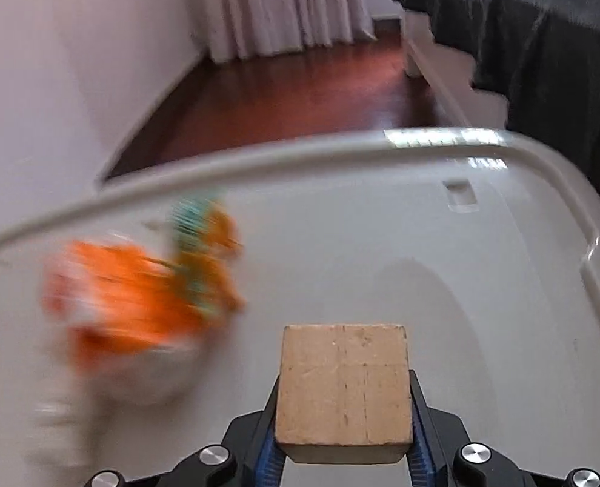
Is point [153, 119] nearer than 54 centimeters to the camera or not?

No.

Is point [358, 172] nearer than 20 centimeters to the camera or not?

No.

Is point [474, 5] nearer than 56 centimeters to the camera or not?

Yes.

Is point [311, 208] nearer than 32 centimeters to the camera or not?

Yes.

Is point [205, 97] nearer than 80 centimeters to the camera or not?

No.

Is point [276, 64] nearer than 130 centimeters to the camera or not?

No.

